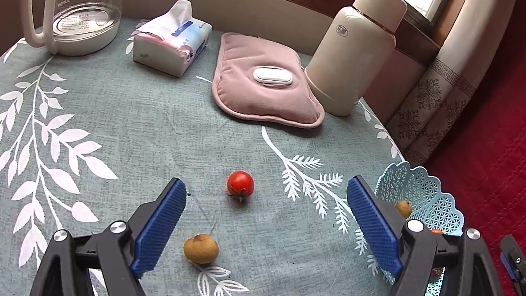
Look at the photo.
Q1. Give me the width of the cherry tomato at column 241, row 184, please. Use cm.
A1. 3 centimeters

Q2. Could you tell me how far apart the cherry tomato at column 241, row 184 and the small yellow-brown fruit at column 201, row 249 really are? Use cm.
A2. 8 centimeters

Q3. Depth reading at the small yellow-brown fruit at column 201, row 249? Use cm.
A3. 15 centimeters

